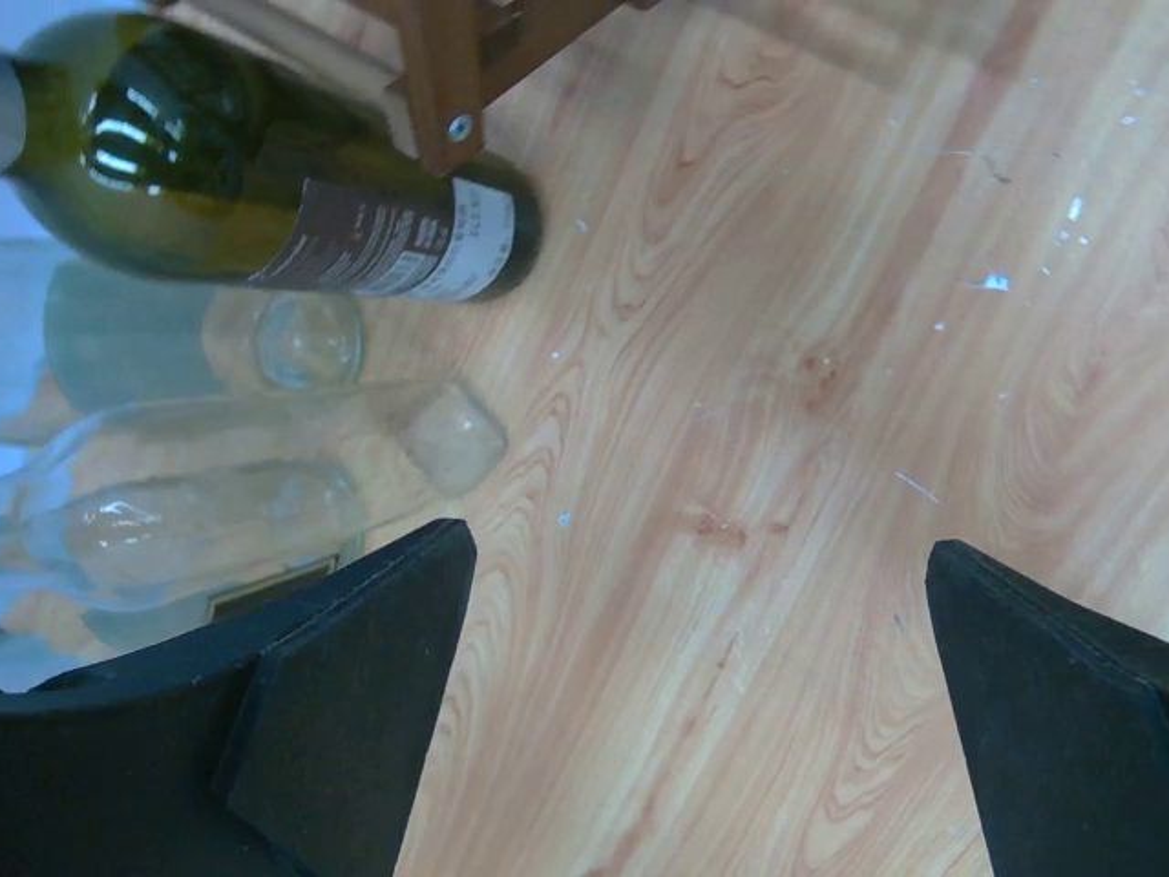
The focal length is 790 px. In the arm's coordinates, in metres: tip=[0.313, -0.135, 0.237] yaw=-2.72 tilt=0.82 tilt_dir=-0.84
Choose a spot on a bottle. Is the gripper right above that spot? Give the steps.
Bottle: pixel (205, 172)
Where the gripper would land: (856, 443)
Error right in the picture: about -0.150 m
Error up in the picture: about 0.083 m
Picture right, in the arm's axes = (cos(yaw), sin(yaw)) = (cos(-2.72), sin(-2.72)) = (-0.912, -0.409)
Picture up, in the arm's axes = (-sin(yaw), cos(yaw)) = (0.409, -0.912)
Move = error right * picture right + error up * picture up = -0.150 * (-0.912, -0.409) + 0.083 * (0.409, -0.912) = (0.171, -0.014) m
Goal = tip + move = (0.313, -0.135) + (0.171, -0.014) = (0.484, -0.149) m
Length of the move = sqrt(0.171^2 + (-0.014)^2) = 0.172 m
Lined up (within 0.02 m)? 0.172 >= 0.02, so no
